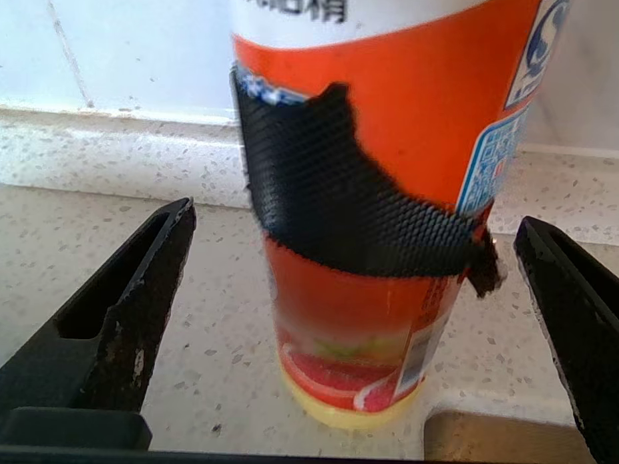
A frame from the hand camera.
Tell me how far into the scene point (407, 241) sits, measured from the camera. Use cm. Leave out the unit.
7.5
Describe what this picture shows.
An orange container with a strip of black textured tape around it stands on a pale speckled countertop between two black gripper fingers.
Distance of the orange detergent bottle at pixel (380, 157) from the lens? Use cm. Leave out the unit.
6.5
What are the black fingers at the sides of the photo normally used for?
They are used for gripping and picking up objects.
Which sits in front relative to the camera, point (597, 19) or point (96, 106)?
point (597, 19)
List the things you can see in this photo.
orange bottle, black tape, speckled countertop, gripper fingers
